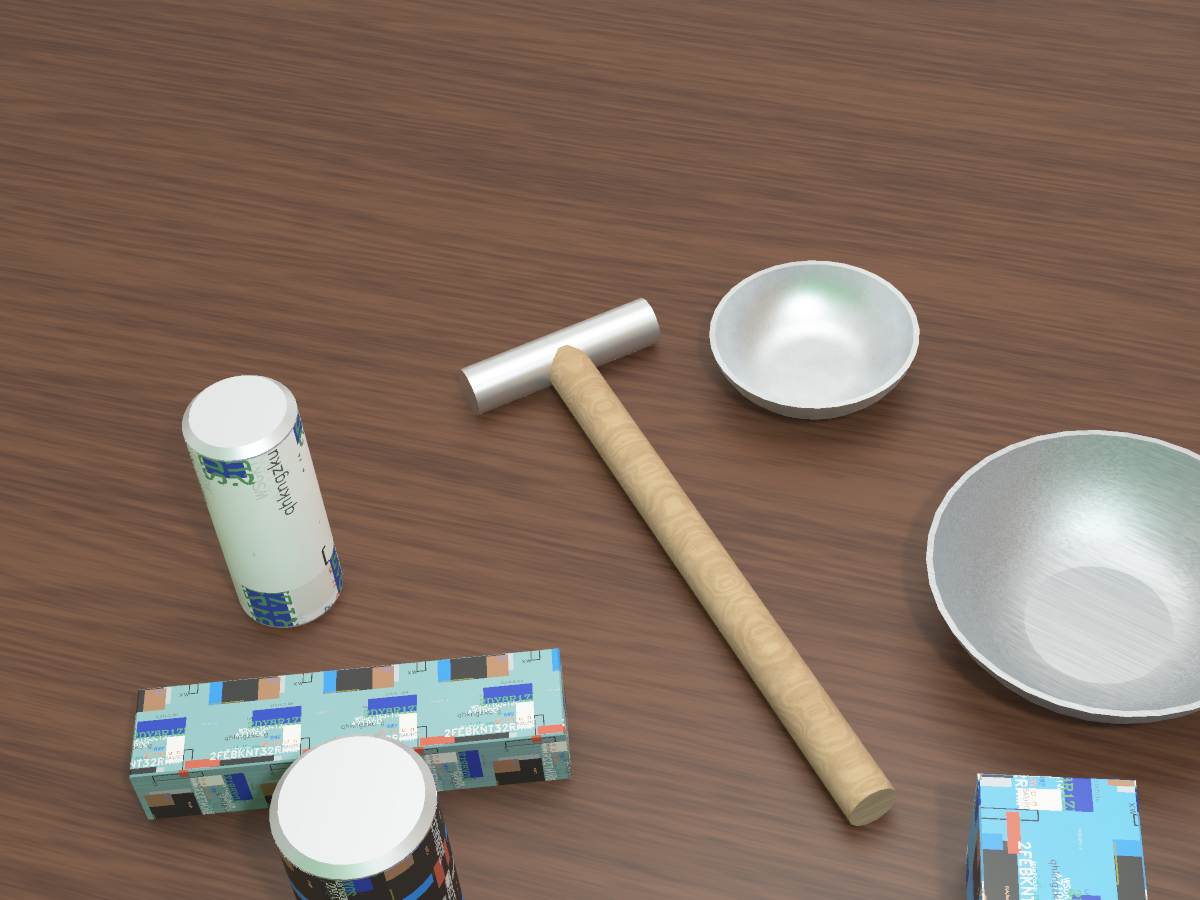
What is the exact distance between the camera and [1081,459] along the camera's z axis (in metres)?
0.962

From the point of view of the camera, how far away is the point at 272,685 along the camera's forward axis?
2.965ft

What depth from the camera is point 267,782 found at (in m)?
0.887

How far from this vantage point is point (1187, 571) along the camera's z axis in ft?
3.102

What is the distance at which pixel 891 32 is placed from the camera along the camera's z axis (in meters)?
1.262

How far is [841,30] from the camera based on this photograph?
4.158 ft

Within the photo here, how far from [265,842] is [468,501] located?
0.217 metres

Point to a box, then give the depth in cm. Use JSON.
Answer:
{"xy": [293, 714], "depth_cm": 89.2}

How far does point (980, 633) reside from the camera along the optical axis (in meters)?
0.922

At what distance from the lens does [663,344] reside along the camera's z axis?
3.568ft

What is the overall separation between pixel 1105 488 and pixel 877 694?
159mm

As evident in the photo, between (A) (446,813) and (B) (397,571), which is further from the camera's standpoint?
(B) (397,571)

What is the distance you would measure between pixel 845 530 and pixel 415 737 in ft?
0.826

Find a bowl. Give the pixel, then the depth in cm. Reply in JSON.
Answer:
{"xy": [1078, 573], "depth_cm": 95.7}

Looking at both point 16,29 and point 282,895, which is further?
point 16,29

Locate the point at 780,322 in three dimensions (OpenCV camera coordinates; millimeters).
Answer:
(100, -71, 1081)

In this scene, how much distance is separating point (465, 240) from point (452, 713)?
36.4cm

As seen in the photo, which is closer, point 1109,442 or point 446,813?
point 446,813

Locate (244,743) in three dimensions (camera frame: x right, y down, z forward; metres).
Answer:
(-0.161, 0.133, 0.883)
